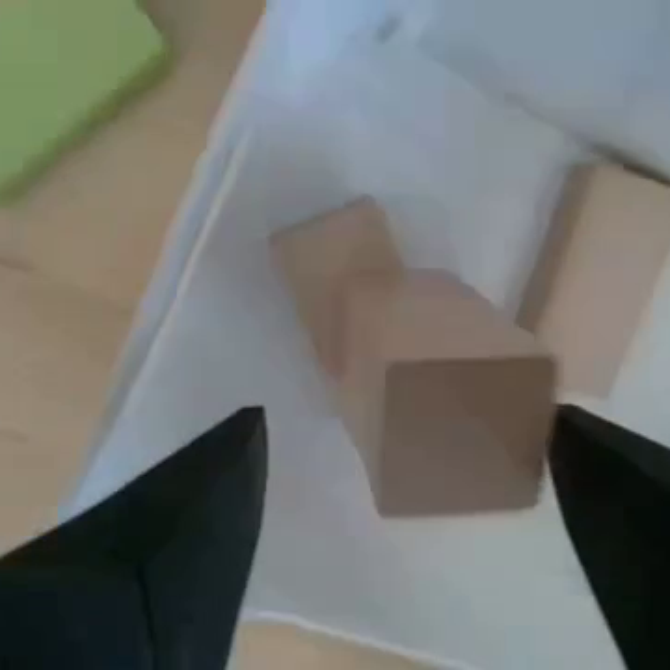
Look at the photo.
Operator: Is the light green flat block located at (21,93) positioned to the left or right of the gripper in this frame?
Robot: Left
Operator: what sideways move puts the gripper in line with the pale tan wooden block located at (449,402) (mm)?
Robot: 4 millimeters right
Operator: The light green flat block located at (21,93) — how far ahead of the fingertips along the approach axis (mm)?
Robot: 51 millimeters
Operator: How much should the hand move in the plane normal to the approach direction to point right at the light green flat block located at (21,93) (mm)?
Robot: 87 millimeters left / 59 millimeters up
